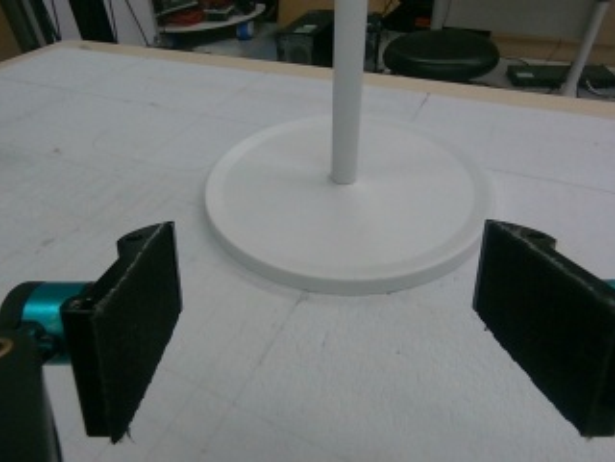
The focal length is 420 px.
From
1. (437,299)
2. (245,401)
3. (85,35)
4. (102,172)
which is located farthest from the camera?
(85,35)

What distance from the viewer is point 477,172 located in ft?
1.03

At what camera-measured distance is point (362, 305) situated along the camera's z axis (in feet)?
0.77

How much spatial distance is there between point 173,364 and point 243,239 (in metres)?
0.09

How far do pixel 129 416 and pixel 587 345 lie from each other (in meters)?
0.08

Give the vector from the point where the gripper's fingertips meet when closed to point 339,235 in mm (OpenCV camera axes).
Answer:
(17, -3, 152)

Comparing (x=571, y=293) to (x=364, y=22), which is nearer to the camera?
(x=571, y=293)

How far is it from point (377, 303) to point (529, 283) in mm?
154

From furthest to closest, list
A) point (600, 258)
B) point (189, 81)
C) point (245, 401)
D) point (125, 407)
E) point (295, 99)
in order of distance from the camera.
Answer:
point (189, 81)
point (295, 99)
point (600, 258)
point (245, 401)
point (125, 407)

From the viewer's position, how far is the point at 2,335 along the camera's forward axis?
0.06 m

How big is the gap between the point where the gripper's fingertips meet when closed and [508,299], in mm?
46

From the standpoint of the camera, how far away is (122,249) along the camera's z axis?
85 millimetres

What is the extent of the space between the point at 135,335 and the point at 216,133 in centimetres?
34.6

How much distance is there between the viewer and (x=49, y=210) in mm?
312

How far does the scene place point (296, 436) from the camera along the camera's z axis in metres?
0.18

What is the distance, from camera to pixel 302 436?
0.18 meters

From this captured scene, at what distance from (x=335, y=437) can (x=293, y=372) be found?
0.120ft

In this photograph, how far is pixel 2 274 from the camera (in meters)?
0.26

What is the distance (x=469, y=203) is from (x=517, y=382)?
12.5cm

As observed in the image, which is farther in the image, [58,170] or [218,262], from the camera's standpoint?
[58,170]

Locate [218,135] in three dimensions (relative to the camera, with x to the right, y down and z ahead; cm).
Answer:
(-8.6, -9.1, 39.6)

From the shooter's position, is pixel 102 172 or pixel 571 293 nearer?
pixel 571 293

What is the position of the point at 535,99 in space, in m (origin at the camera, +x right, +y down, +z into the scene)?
(0.231, -0.134, 0.436)

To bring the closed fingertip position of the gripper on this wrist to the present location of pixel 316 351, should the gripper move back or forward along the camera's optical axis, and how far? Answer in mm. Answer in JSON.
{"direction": "forward", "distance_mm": 101}

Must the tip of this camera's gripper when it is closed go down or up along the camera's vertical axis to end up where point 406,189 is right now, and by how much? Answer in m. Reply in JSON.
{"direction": "up", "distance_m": 0.036}

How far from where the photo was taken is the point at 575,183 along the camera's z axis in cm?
31.8

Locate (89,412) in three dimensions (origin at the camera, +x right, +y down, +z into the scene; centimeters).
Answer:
(-3.6, 3.0, 6.6)
